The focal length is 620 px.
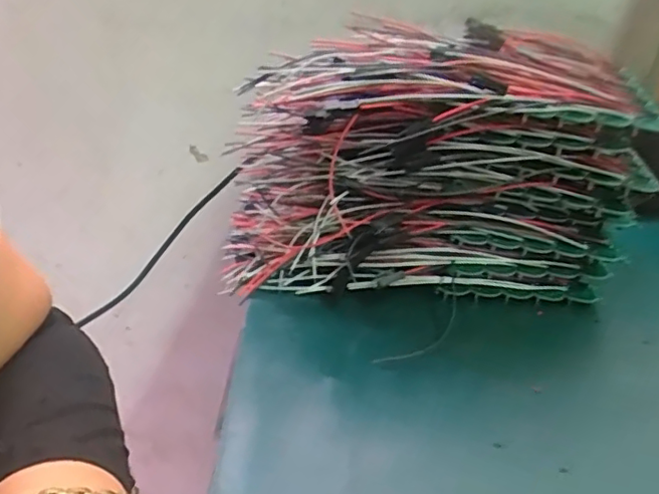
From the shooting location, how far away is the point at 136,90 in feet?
1.99

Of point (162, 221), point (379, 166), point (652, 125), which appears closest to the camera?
point (652, 125)

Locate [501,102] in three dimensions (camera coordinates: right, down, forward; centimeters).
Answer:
(8.4, -7.1, 30.3)

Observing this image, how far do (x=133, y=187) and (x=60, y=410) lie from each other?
1.416ft

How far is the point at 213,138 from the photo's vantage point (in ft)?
2.10

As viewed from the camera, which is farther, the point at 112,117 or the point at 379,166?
the point at 112,117

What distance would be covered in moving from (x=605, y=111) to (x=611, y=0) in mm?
284

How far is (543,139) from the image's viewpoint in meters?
0.32

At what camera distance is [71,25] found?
57.7cm

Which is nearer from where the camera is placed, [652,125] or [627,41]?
[652,125]

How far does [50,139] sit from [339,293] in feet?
1.34

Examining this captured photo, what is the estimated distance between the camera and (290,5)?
0.58 meters

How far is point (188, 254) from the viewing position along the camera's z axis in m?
0.70

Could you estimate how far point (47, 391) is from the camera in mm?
248

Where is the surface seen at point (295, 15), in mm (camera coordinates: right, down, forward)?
(-33, -225, 593)

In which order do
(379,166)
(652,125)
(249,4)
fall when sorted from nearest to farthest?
(652,125) < (379,166) < (249,4)

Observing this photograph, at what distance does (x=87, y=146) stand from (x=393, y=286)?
0.40 m

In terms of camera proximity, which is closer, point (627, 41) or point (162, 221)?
point (627, 41)

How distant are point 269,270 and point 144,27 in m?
0.33

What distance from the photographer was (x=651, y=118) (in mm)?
302

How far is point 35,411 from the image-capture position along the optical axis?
0.772ft

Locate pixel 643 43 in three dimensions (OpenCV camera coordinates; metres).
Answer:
(0.301, -0.195, 0.596)

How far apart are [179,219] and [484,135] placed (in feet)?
1.35
